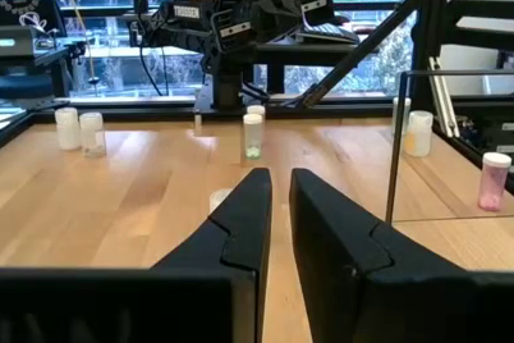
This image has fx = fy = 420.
Relative to the gripper, is the pink bottle at x=498, y=160 on the left? Yes or no? Answer: no
What forward distance along the gripper's axis separates the fingertips from the pink bottle at x=498, y=160? Answer: 0.31 m
